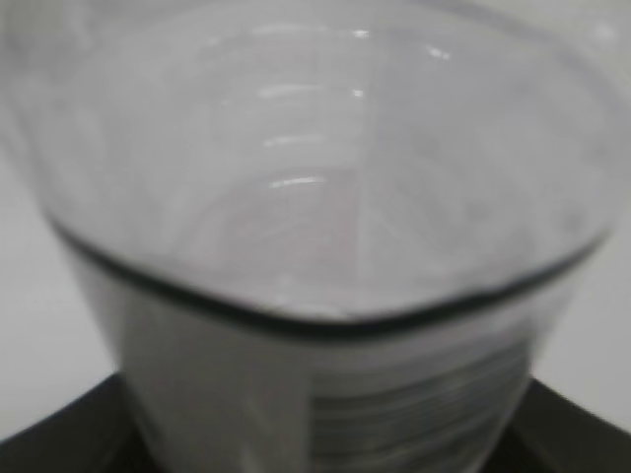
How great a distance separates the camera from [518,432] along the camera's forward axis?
6.8 centimetres

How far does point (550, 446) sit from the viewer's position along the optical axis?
0.209 feet

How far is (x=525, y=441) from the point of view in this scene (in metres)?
0.065

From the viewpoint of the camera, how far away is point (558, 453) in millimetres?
62

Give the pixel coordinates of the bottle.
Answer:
(315, 197)

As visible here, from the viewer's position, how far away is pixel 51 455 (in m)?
0.061
